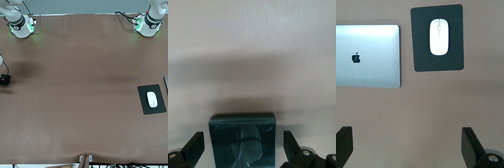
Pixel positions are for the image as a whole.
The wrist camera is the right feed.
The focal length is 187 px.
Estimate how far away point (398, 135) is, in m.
0.686
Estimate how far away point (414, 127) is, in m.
0.674
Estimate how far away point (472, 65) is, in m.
0.610
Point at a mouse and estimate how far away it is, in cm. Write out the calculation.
Position in the image: (439, 37)
Endpoints: (439, 18), (439, 54)
Span in the image = 54 − 18 = 36 px
Actual span ≈ 11.4 cm
Distance = focal length × actual span / span in the image = 187 × 11.4 / 36 = 59.2 cm
